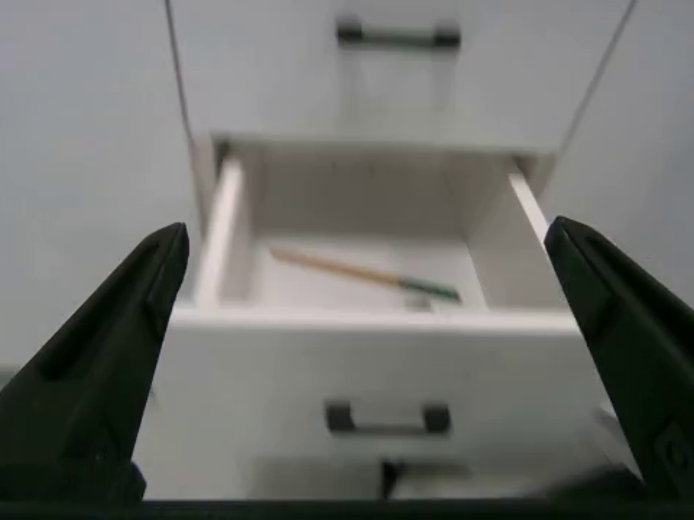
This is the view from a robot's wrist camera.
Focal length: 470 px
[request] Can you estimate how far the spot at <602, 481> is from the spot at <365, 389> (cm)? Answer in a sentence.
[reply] I'd say 39.4cm.
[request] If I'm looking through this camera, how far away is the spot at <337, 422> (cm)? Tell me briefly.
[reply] 37.8cm or so.
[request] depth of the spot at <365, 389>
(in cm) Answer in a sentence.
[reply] The camera is 36.1cm from the spot at <365, 389>.
